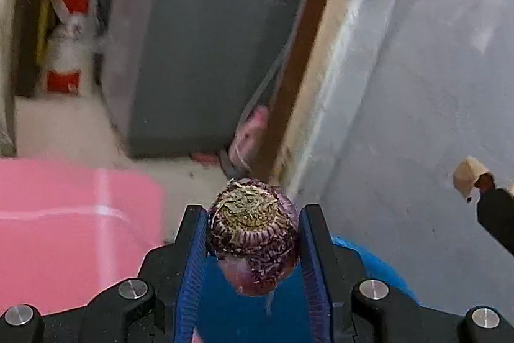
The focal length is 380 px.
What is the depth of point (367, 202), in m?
0.894
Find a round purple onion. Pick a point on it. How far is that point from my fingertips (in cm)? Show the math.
Where the fingertips would meet: pixel (248, 218), depth ≈ 13.1 cm
Round purple onion: pixel (252, 220), depth ≈ 11.3 cm
Forward = object depth - fingertip depth = 11.3 - 13.1 = -1.8 cm
Right of the fingertips ≈ 0.1 cm
Down from the fingertips ≈ -0.4 cm
Distance = sqrt(forward^2 + right^2 + down^2) = sqrt((-1.8)^2 + 0.1^2 + (-0.4)^2) = 1.8 cm
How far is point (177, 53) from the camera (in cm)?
109.6
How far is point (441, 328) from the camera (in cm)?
6.6
